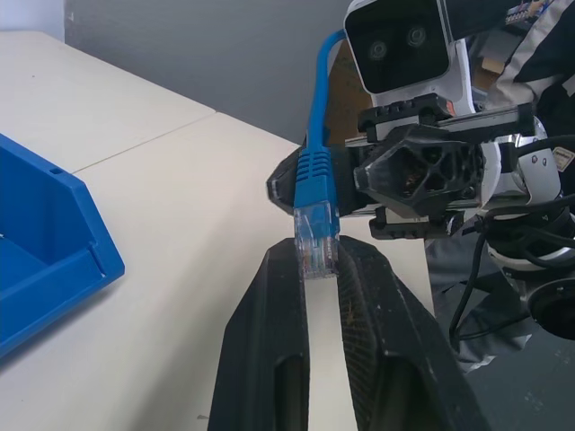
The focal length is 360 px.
1. Estimate the camera's range to the spot at 386,34. In centimetres, please. Roughly is fine.
15cm.
2. What's the z-distance of the spot at 160,320 from the camera in centimetres? Roughly is fine.
24cm.
3. What's the additional depth of the spot at 4,337 compared with the spot at 420,201 in centimetres? Roughly is fine.
5cm.
4. Is the spot at 61,16 less than 50cm out from the lens?
No.
5. Which of the spot at 461,224 and the spot at 376,307 is at the greater distance from the camera?
The spot at 461,224.
